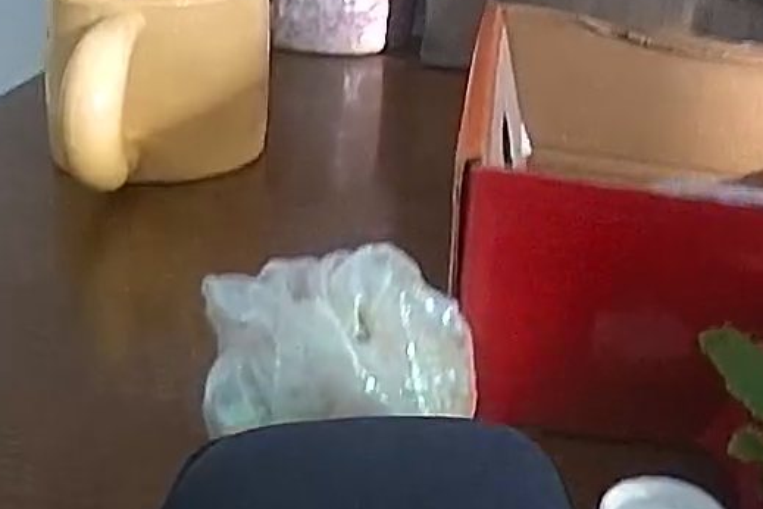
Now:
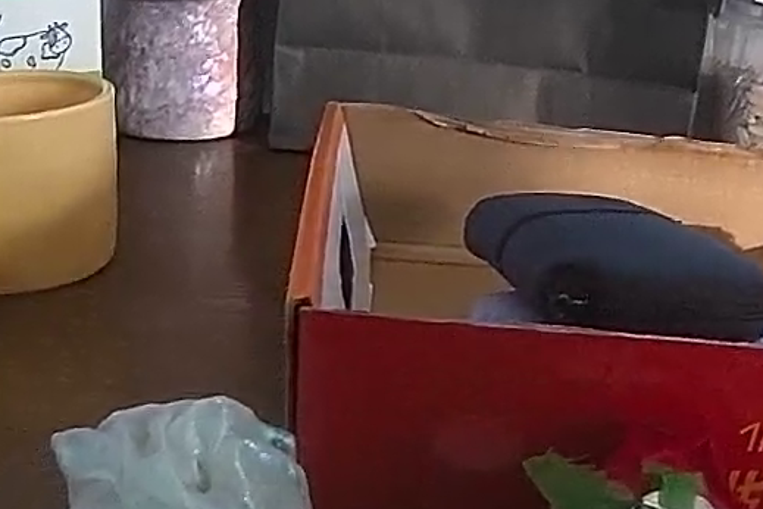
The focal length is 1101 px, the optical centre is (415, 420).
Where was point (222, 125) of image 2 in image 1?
[373, 40]
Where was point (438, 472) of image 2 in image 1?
[606, 349]
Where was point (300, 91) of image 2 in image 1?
[454, 8]
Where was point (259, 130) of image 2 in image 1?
[410, 47]
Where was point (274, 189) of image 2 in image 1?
[425, 101]
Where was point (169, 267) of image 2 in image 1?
[320, 164]
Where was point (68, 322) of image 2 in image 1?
[215, 209]
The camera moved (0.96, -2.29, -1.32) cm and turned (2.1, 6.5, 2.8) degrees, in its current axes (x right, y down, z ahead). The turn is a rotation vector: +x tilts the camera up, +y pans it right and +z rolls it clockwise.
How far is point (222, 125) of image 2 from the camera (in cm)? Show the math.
Same point in image 1: (373, 40)
Lens distortion: too large to triangulate
Depth by eye ~ 66.0 cm
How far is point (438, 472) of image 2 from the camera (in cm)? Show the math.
Same point in image 1: (606, 349)
Lens distortion: small
With the camera's turn undone = (606, 349) rotated by (-2.1, -6.5, -2.8) degrees = (476, 384)
Shift in y = 384 - 472 = -88 px
Pixels from centre = 384 - 420 = -36 px
Depth = (focal length * move down - pixels from centre * move ahead) / shift = (1101 * (-2.29) - (-36) * (-1.32)) / (-88) = (-2521.29 - 47.52) / (-88) = -2568.81 / (-88) = 29.2 cm
